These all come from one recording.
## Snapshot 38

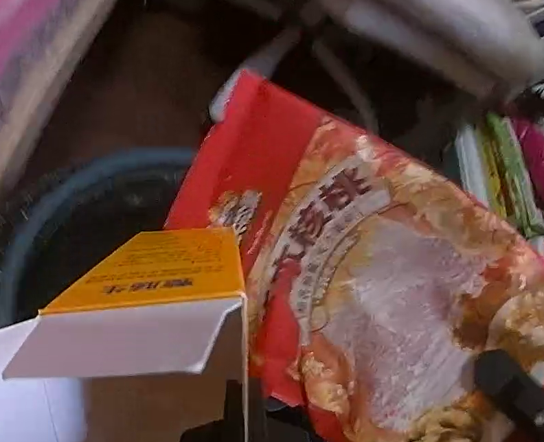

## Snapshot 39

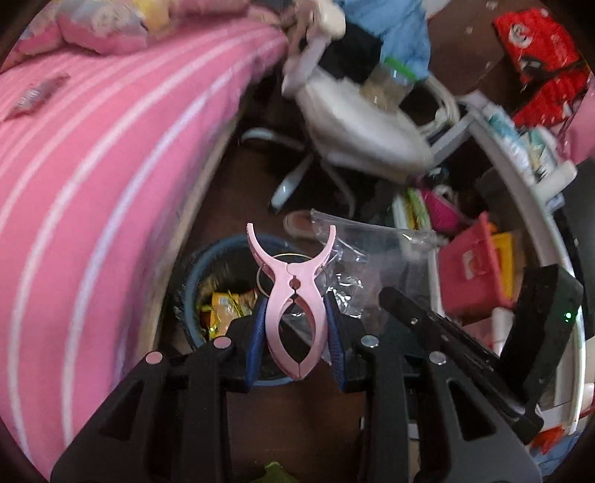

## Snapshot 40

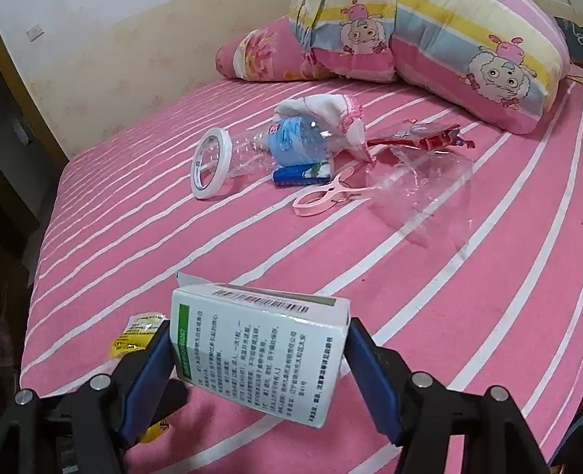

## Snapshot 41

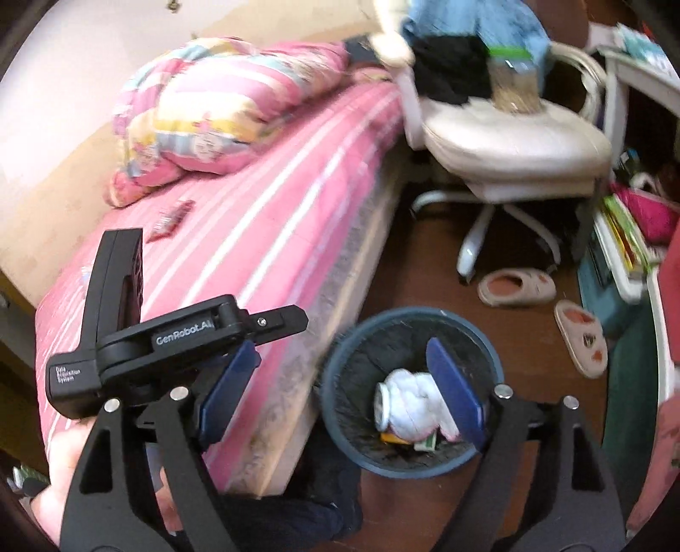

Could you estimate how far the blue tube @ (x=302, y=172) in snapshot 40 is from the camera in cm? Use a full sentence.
The distance between the lens and the blue tube @ (x=302, y=172) in snapshot 40 is 34.6 cm.
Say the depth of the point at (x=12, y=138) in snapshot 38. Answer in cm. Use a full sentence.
The photo places the point at (x=12, y=138) in snapshot 38 at a depth of 29.4 cm.
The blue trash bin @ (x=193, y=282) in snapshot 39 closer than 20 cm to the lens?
No
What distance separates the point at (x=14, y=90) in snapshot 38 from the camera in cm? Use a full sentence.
Measured from the camera, the point at (x=14, y=90) in snapshot 38 is 28.6 cm away.
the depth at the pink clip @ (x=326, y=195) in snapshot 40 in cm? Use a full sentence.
The range from the camera to the pink clip @ (x=326, y=195) in snapshot 40 is 31.3 cm.
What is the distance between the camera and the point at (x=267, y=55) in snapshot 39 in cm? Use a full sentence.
Relative to the camera, the point at (x=267, y=55) in snapshot 39 sits at a depth of 53.4 cm.
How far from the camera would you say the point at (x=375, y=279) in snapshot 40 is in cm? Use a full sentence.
The distance between the lens and the point at (x=375, y=279) in snapshot 40 is 23.2 cm.
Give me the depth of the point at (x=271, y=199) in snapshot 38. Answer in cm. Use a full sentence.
By my estimate, the point at (x=271, y=199) in snapshot 38 is 18.1 cm from the camera.
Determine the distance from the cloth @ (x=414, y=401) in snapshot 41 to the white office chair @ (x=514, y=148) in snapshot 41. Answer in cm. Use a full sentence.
The 3D distance between the cloth @ (x=414, y=401) in snapshot 41 and the white office chair @ (x=514, y=148) in snapshot 41 comes to 52.1 cm.
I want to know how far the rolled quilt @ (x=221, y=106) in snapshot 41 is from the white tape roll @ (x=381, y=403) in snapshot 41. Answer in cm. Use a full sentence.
In the real scene, the rolled quilt @ (x=221, y=106) in snapshot 41 and the white tape roll @ (x=381, y=403) in snapshot 41 are separated by 70.8 cm, point to point.
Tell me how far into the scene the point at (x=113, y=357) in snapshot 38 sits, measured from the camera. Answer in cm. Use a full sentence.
The point at (x=113, y=357) in snapshot 38 sits 6.9 cm from the camera.
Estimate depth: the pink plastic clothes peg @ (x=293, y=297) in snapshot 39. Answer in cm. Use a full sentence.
The photo places the pink plastic clothes peg @ (x=293, y=297) in snapshot 39 at a depth of 11.8 cm.
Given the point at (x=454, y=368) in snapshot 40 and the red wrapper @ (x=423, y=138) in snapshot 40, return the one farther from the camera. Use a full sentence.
Comparing how far the point at (x=454, y=368) in snapshot 40 and the red wrapper @ (x=423, y=138) in snapshot 40 are from the camera, the farther is the red wrapper @ (x=423, y=138) in snapshot 40.
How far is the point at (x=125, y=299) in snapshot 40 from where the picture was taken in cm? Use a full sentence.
In camera coordinates, the point at (x=125, y=299) in snapshot 40 has a depth of 27.8 cm.
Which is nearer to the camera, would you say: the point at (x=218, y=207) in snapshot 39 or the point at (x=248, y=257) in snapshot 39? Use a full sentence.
When the point at (x=218, y=207) in snapshot 39 and the point at (x=248, y=257) in snapshot 39 are compared by distance to the camera, the closer is the point at (x=248, y=257) in snapshot 39.
